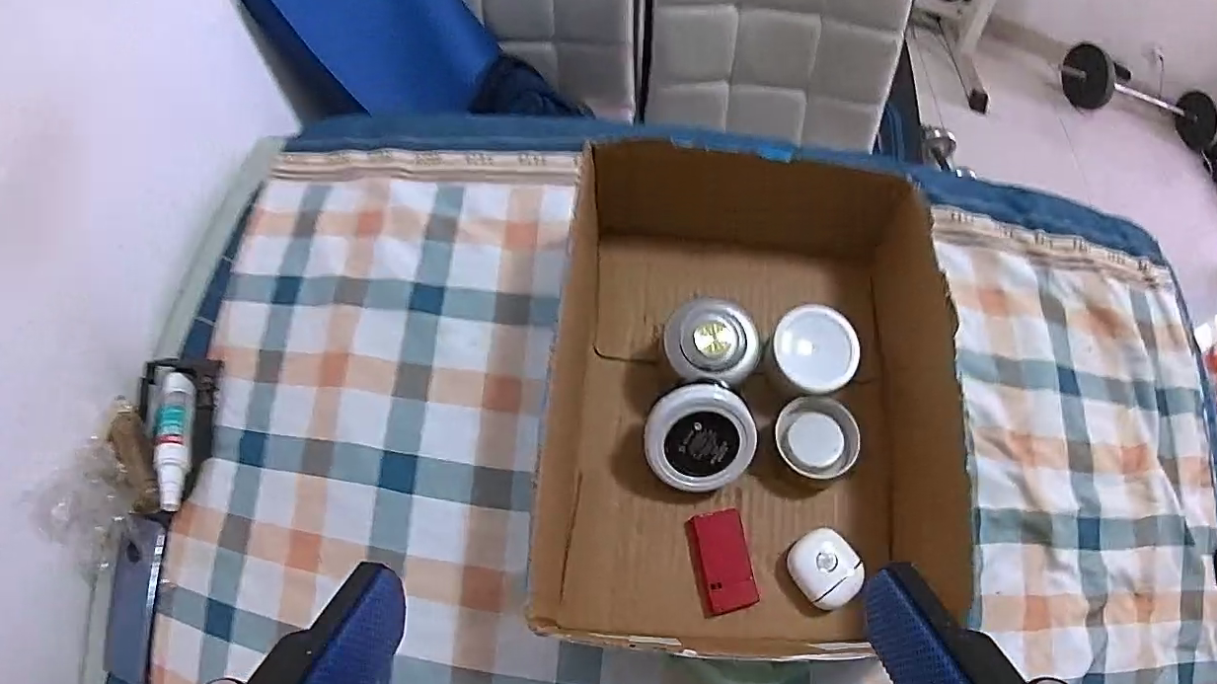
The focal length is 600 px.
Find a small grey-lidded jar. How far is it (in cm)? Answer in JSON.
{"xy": [817, 435], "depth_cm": 43.2}
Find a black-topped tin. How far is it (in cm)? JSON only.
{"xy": [700, 447], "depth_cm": 41.2}
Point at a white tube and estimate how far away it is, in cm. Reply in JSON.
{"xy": [171, 435], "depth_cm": 42.5}
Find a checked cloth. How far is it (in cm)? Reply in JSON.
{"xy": [391, 336], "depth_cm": 48.5}
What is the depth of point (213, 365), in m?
0.468
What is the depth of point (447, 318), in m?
0.492
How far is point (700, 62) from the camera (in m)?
0.860
